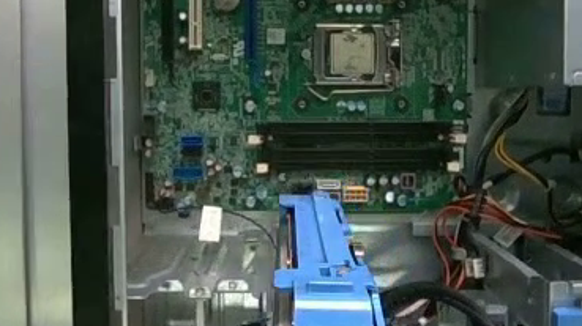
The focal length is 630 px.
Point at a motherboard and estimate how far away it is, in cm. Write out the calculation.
Location: (305, 27)
Opposite edges: (142, 37), (467, 43)
Span in pixels = sqrt((467 - 142)^2 + (43 - 37)^2) = 325 px
Real span ≈ 24.5 cm
Distance from the camera = focal length * real span / span in pixels = 630 * 24.5 / 325 = 47.5 cm
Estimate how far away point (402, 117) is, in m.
0.47
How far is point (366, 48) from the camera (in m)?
0.47
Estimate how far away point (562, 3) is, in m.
0.33
